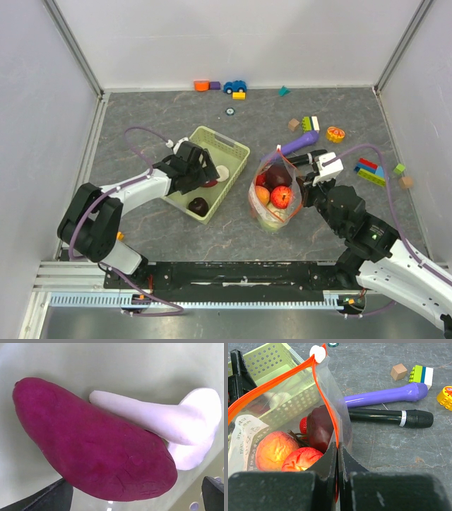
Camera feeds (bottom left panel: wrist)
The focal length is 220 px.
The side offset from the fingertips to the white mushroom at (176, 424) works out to 0.024 meters to the right.
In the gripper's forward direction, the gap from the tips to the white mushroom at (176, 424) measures 0.021 meters.
